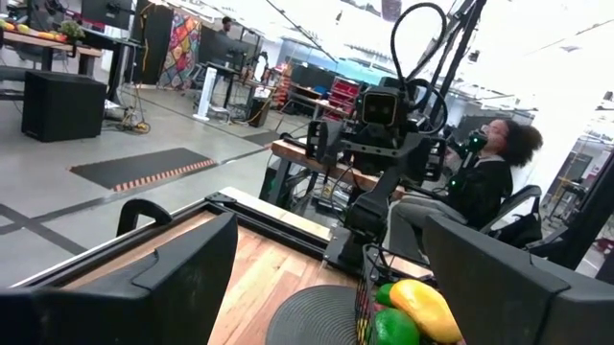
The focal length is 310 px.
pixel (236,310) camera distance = 48.1 cm
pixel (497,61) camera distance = 451.5 cm
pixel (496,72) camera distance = 456.0 cm
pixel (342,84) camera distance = 524.5 cm
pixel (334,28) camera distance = 520.7 cm
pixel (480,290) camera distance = 7.8 cm
